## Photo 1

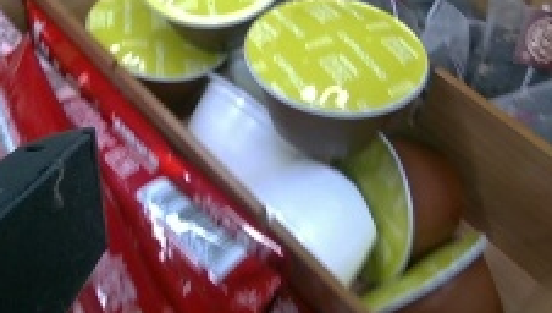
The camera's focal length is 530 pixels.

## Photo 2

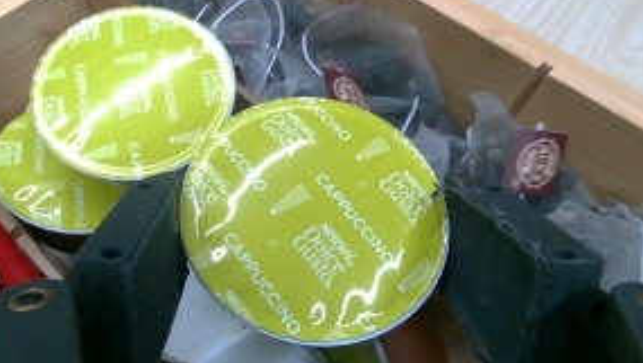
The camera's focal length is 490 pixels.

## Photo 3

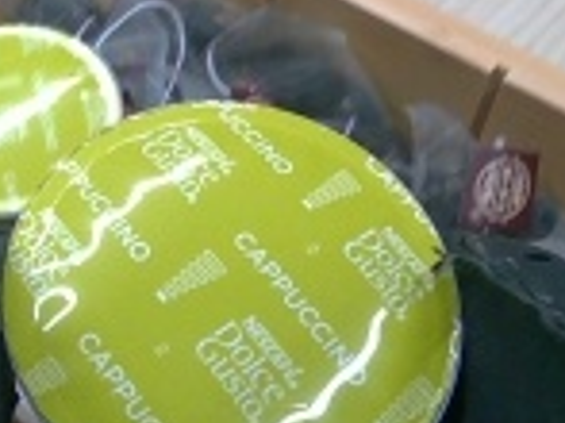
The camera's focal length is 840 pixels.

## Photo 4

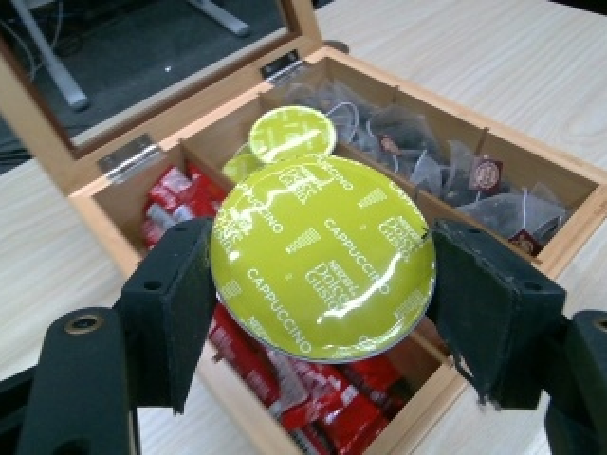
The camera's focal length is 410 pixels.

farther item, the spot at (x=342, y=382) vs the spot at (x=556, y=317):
The spot at (x=342, y=382)
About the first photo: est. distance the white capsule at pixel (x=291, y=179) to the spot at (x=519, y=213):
8 cm
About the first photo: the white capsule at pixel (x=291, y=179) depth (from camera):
16 cm
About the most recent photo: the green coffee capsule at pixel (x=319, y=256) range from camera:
9 cm
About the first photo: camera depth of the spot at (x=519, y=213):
17 cm
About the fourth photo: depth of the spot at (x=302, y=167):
10 cm
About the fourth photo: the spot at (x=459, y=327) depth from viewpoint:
8 cm
